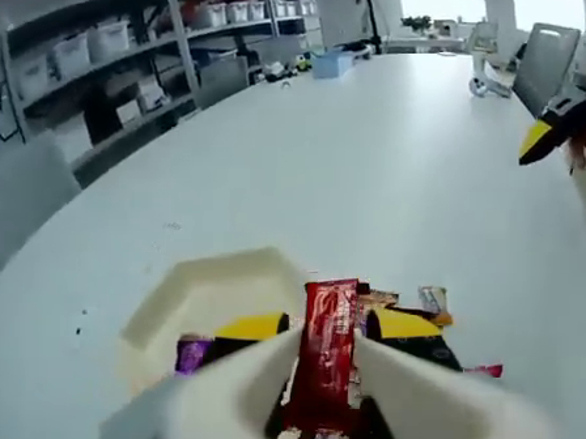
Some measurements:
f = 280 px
**Question:** Depth to the surface at column 135, row 56, please. Measure in m. No need to be exact. Answer in a sentence.
**Answer:** In this image, the depth of the surface at column 135, row 56 is roughly 1.9 m.

**Question:** Where along the depth axis is the surface at column 155, row 51, counting from the camera (m)? No need to be exact. Answer in a sentence.
**Answer:** The picture puts the surface at column 155, row 51 at a depth of 2.0 m.

**Question:** how far away is the surface at column 164, row 8 from the camera in this shot
Measure in m. No need to be exact. Answer in a sentence.
**Answer:** The z-distance from the camera to the surface at column 164, row 8 is 1.8 m.

**Question:** Which is at less depth: the surface at column 504, row 251 or the surface at column 264, row 15? Answer in a sentence.
**Answer:** Looking at the surface at column 504, row 251 and the surface at column 264, row 15, what sits nearer the lens is the surface at column 504, row 251.

**Question:** I want to know how far the surface at column 264, row 15 is from the surface at column 155, row 51. Measure in m. No need to be exact. Answer in a sentence.
**Answer:** In the real scene, the surface at column 264, row 15 and the surface at column 155, row 51 are separated by 1.4 m, point to point.

**Question:** i need the depth for the surface at column 467, row 5
Measure in m. No need to be exact. Answer in a sentence.
**Answer:** As far as I can tell, the surface at column 467, row 5 is 3.0 m from the camera.

